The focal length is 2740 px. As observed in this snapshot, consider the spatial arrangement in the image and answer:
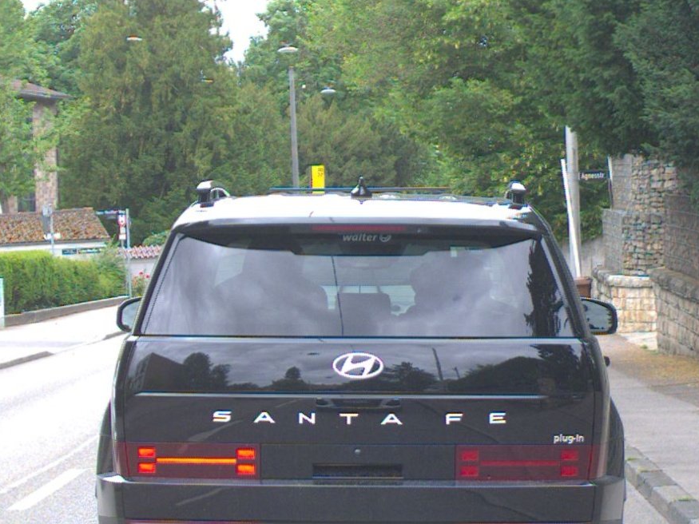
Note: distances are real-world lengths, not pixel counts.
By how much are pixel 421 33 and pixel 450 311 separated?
52172 millimetres

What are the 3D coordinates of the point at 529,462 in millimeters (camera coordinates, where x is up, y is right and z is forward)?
(-647, 582, 8871)

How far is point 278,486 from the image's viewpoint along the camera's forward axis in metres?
8.71

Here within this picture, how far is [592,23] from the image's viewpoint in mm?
29012

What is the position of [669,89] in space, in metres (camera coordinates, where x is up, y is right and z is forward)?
(1.57, 2.92, 25.04)

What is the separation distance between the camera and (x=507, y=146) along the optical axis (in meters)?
60.1

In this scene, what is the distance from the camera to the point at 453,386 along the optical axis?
8.81m

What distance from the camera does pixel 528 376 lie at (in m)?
8.90

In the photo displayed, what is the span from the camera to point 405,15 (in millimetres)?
58086

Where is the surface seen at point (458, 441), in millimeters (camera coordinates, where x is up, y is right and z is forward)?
(-577, 352, 8841)

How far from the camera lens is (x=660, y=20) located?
93.6ft

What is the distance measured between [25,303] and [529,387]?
4969 centimetres

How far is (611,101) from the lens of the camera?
3113cm

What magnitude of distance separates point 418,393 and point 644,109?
20.0m

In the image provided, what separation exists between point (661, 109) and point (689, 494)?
12660 millimetres

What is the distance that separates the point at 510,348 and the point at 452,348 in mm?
193

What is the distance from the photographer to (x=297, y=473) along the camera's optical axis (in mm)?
8925
